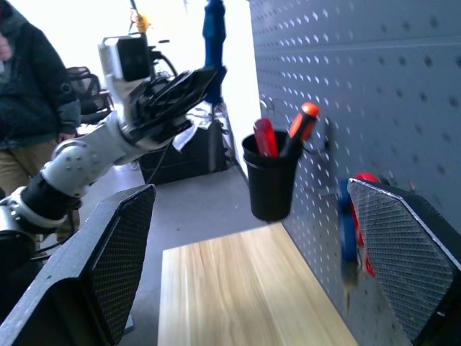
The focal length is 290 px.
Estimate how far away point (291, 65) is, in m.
0.417
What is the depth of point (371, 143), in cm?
27.8
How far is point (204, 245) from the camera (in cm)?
67.8
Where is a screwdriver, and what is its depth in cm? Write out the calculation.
Pixel: (303, 124)
Edge pixels: (291, 153), (312, 103)
Size in pixels = sqrt((312 - 291)^2 + (153 - 103)^2) = 54 px
Physical size ≈ 6.7 cm
Depth = focal length * physical size / size in pixels = 290 * 6.7 / 54 = 36.0 cm
